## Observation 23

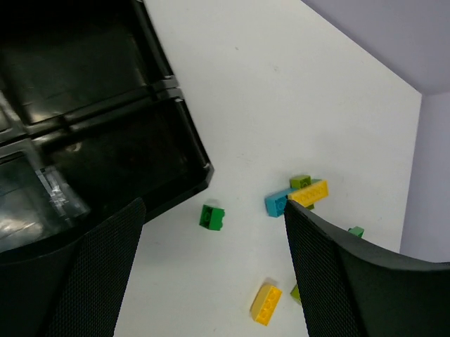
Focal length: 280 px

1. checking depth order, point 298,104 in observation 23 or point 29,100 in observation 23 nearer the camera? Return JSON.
{"answer": "point 29,100 in observation 23"}
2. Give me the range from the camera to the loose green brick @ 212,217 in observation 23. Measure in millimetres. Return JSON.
{"answer_mm": 382}
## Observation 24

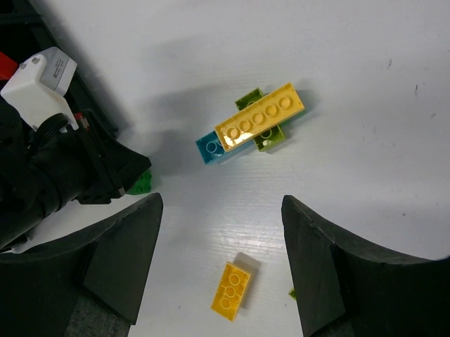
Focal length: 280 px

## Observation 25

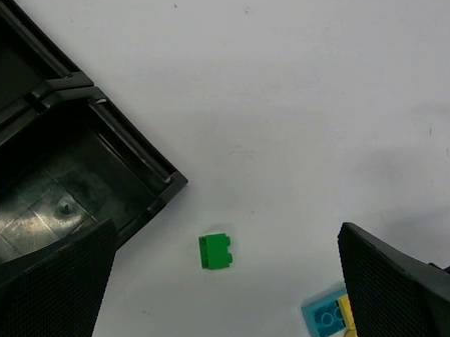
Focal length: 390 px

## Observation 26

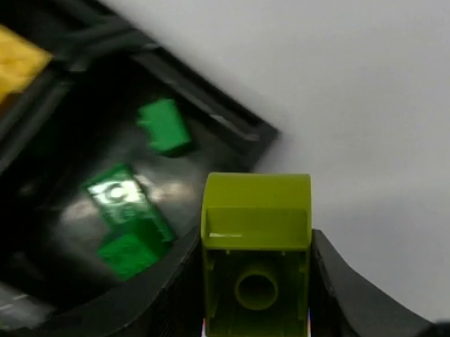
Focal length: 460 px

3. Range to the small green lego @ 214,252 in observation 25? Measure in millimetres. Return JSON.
{"answer_mm": 353}
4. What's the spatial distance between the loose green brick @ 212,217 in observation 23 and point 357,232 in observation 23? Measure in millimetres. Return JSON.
{"answer_mm": 374}
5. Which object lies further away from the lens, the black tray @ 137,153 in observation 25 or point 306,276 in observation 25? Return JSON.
{"answer": "point 306,276 in observation 25"}
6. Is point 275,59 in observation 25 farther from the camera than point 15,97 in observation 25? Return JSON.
{"answer": true}
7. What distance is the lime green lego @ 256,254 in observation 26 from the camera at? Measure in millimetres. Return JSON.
{"answer_mm": 128}
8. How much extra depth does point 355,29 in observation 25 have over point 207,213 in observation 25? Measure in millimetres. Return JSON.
{"answer_mm": 99}
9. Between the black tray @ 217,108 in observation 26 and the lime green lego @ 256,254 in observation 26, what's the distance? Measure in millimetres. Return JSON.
{"answer_mm": 187}
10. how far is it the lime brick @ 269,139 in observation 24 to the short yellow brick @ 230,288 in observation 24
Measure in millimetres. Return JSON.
{"answer_mm": 178}
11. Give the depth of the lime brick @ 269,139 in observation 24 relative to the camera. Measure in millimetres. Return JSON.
{"answer_mm": 306}
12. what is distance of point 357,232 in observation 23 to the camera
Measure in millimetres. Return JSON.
{"answer_mm": 589}
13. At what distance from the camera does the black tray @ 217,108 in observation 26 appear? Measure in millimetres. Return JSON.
{"answer_mm": 304}
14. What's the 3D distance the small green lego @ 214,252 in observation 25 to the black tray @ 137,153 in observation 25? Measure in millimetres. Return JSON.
{"answer_mm": 111}
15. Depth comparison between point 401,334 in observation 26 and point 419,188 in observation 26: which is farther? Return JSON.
{"answer": "point 419,188 in observation 26"}
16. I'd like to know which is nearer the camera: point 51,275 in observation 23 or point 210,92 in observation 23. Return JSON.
{"answer": "point 51,275 in observation 23"}
